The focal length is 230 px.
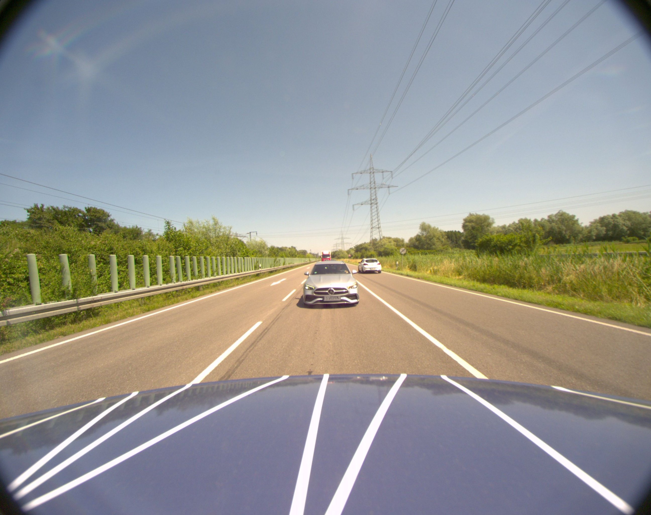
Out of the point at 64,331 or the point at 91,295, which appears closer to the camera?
the point at 64,331

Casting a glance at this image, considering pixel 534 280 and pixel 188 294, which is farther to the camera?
pixel 188 294

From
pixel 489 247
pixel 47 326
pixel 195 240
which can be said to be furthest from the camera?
pixel 489 247

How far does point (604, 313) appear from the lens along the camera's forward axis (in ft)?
18.0

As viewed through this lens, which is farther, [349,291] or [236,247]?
[236,247]

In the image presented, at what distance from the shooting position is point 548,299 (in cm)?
789

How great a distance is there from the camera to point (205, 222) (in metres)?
22.7

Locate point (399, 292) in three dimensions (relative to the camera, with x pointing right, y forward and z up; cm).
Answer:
(336, 1056, -148)

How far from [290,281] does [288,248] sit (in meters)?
52.8

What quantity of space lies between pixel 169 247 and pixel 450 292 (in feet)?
51.3

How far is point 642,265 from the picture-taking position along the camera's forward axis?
729 cm

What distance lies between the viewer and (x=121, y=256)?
1062cm

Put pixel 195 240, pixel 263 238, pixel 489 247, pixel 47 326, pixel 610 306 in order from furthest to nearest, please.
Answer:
1. pixel 263 238
2. pixel 489 247
3. pixel 195 240
4. pixel 610 306
5. pixel 47 326

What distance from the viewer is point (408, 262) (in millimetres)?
25121

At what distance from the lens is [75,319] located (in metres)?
6.11

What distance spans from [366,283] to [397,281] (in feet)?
7.75

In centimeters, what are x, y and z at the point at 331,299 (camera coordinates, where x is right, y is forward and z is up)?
(15, 696, -119)

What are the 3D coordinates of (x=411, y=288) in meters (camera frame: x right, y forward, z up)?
(4.32, 11.65, -1.44)

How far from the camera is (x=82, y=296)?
6.45m

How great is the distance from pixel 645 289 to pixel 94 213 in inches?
2404

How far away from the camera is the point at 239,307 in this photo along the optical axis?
837cm

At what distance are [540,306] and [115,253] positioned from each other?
16.3m

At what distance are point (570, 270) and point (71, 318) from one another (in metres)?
15.2
